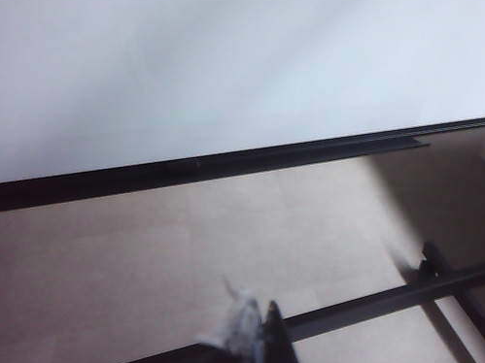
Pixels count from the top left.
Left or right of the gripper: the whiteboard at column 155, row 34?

left

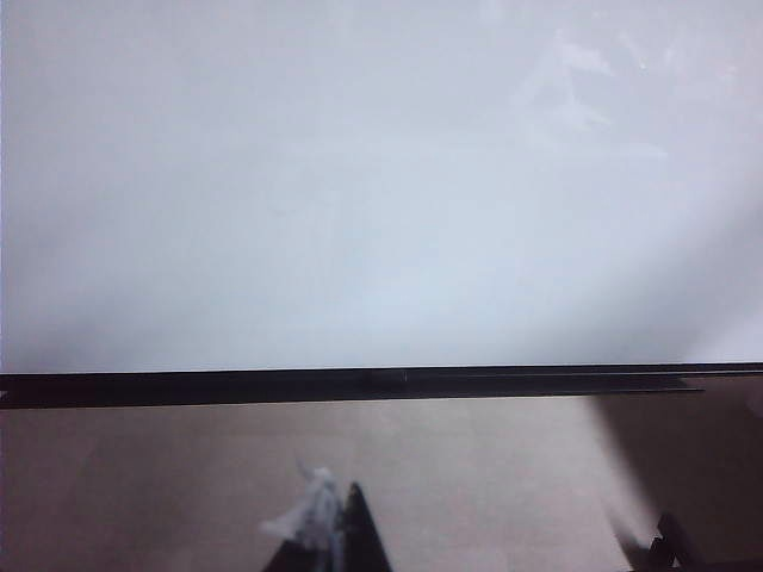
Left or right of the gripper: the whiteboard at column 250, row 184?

left

